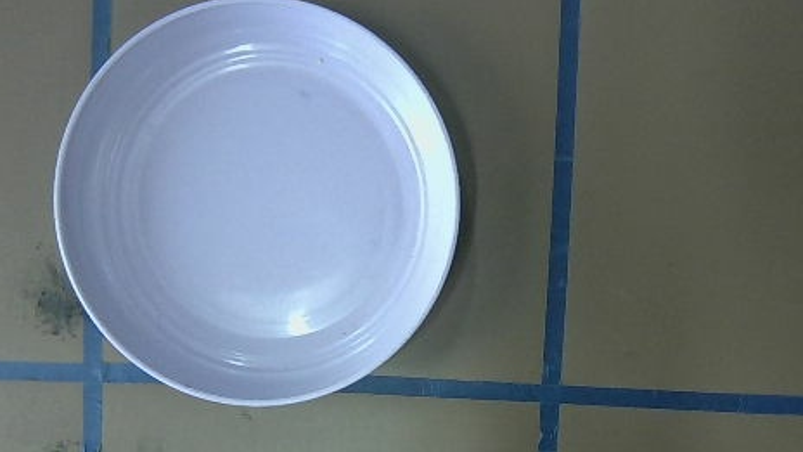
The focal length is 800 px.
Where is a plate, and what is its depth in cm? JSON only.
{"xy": [256, 180], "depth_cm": 40.8}
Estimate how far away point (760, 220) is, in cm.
40.6
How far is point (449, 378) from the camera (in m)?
0.413
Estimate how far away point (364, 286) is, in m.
0.409
